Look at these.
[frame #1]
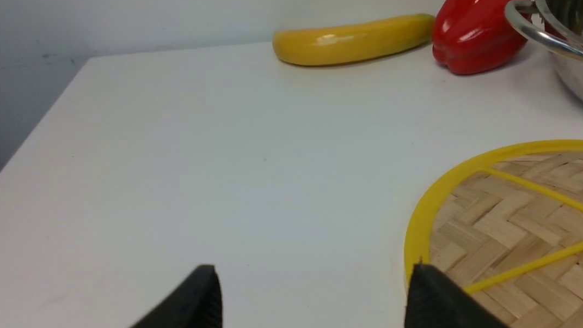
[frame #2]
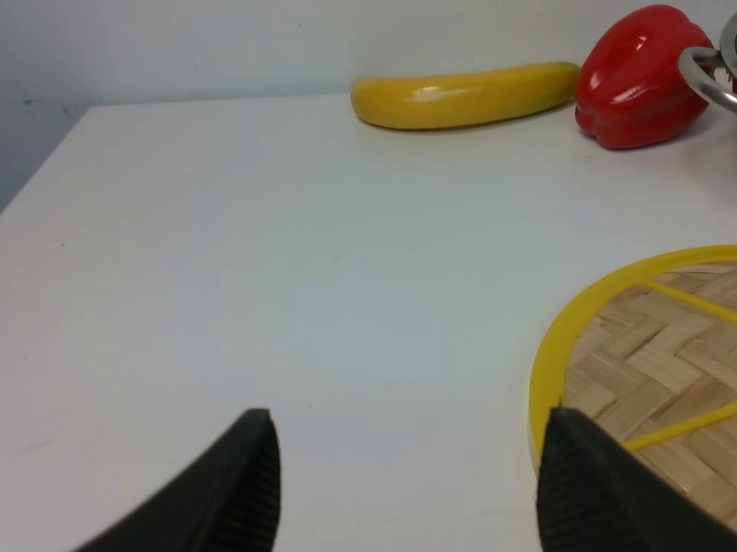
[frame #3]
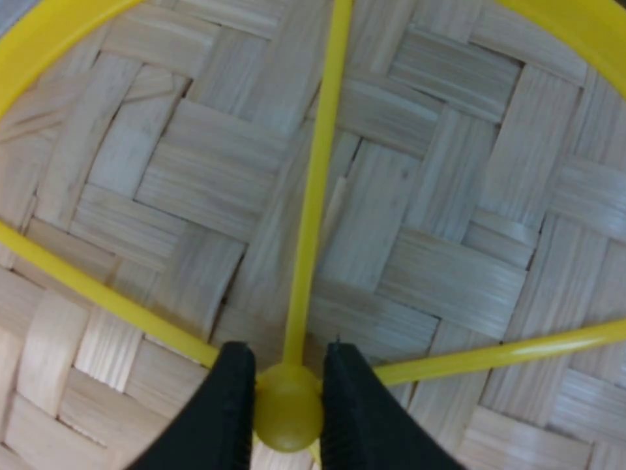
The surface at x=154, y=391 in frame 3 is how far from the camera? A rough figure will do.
about 12 centimeters
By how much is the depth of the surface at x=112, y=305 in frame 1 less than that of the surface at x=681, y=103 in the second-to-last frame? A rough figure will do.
13 centimeters
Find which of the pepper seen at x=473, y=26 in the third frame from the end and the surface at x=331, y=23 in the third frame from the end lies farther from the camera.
the surface at x=331, y=23 in the third frame from the end
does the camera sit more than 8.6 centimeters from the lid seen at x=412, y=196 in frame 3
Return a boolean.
true
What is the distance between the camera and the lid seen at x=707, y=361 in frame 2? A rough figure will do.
about 28 centimeters
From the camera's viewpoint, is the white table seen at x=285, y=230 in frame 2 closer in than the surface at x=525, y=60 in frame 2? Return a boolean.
true
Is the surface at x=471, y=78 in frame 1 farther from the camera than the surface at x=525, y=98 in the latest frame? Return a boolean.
true
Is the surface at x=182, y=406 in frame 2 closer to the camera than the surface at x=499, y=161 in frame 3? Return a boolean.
false
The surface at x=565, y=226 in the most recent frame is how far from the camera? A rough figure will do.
about 12 centimeters
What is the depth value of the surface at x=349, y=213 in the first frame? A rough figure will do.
about 33 centimeters
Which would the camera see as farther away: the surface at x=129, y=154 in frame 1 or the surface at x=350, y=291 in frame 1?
the surface at x=129, y=154 in frame 1
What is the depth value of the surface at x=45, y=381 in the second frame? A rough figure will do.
about 33 centimeters
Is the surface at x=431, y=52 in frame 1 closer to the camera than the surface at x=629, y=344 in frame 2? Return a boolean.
false
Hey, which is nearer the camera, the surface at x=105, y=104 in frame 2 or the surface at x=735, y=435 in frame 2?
the surface at x=735, y=435 in frame 2
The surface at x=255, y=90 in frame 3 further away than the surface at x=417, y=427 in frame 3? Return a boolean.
true
